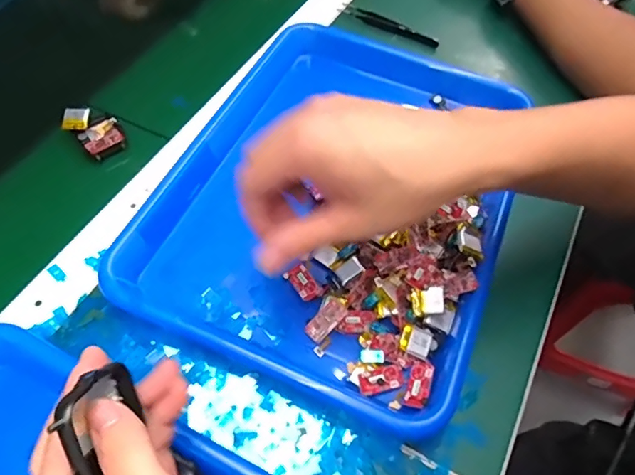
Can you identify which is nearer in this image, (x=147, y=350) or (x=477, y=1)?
(x=147, y=350)

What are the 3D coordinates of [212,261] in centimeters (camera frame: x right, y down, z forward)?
(-8.0, 1.8, 37.5)

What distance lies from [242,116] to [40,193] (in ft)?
0.647

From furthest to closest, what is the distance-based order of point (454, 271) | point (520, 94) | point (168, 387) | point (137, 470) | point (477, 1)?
point (477, 1) > point (520, 94) > point (454, 271) > point (168, 387) > point (137, 470)

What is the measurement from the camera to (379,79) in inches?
18.91

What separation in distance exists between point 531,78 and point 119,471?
523 mm

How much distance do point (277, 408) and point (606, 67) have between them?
43.2 cm

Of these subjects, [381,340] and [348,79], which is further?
[348,79]

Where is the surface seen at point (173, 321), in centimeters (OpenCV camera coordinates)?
(-9.2, 5.4, 31.4)

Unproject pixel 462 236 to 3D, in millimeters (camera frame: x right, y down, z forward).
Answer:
(105, -1, 358)

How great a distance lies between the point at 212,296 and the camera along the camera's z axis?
350mm

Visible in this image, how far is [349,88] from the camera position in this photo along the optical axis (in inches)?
19.64

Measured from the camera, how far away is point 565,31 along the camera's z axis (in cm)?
49.7

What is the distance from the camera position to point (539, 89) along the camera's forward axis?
518 mm

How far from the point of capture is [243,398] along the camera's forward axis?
12.34 inches

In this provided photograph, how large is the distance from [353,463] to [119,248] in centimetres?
20.8

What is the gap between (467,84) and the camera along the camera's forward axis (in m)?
0.451

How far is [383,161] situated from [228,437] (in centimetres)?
19.2

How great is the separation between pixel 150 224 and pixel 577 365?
0.894 m

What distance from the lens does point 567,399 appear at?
1061 millimetres

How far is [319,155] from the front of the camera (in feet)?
0.779

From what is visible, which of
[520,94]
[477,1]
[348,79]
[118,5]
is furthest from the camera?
[118,5]
